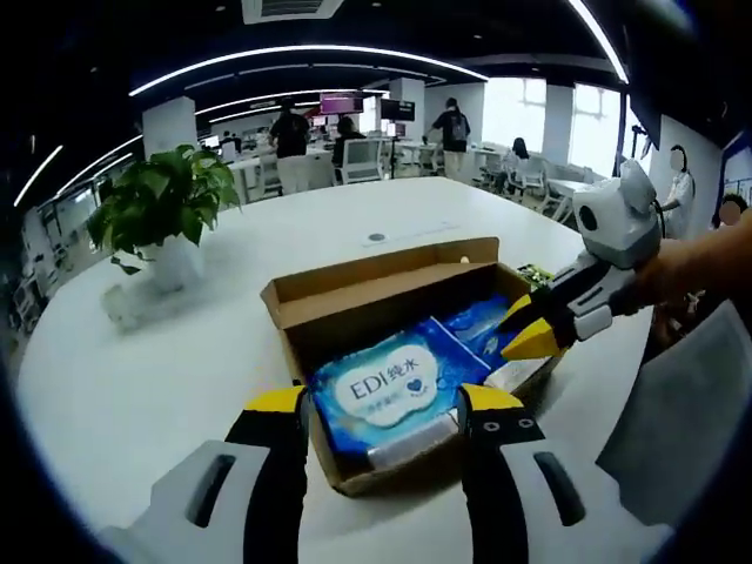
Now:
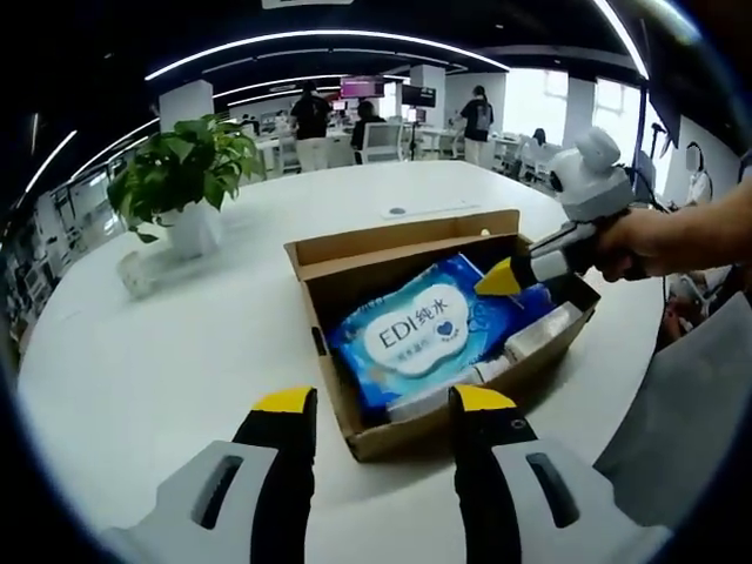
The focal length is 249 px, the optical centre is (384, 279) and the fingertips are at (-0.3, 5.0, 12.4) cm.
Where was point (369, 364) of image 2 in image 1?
[339, 413]
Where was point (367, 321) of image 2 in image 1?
[339, 372]
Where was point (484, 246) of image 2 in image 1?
[466, 279]
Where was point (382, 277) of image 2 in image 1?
[360, 323]
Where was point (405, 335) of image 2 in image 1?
[376, 389]
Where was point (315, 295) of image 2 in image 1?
[294, 343]
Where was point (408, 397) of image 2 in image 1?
[379, 445]
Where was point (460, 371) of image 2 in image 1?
[429, 421]
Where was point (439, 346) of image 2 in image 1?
[409, 400]
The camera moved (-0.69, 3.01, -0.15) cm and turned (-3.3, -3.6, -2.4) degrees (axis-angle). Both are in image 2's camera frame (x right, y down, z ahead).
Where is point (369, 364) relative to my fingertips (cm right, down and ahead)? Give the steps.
Match in image 1: (339, 413)
Lens distortion: too large to triangulate
Estimated depth ≈ 20.8 cm
Right of the camera ≈ -1.3 cm
Down from the camera ≈ 7.4 cm
Offset = (right, down, depth) − fingertips = (-1.3, 7.4, 20.8) − (-0.3, 5.0, 12.4) = (-1.0, 2.4, 8.4) cm
Is that point where the fingertips would close? no
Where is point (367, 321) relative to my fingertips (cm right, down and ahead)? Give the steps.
Match in image 1: (339, 372)
Lens distortion: too large to triangulate
Estimated depth ≈ 23.9 cm
Right of the camera = (x − centre x) × depth / focal length = (367 − 384) × 23.9 / 249 = -1.6 cm
Down from the camera = (y − centre y) × depth / focal length = (321 − 279) × 23.9 / 249 = 4.0 cm
Offset = (right, down, depth) − fingertips = (-1.6, 4.0, 23.9) − (-0.3, 5.0, 12.4) = (-1.3, -1.0, 11.5) cm
Is that point where the fingertips would close? no
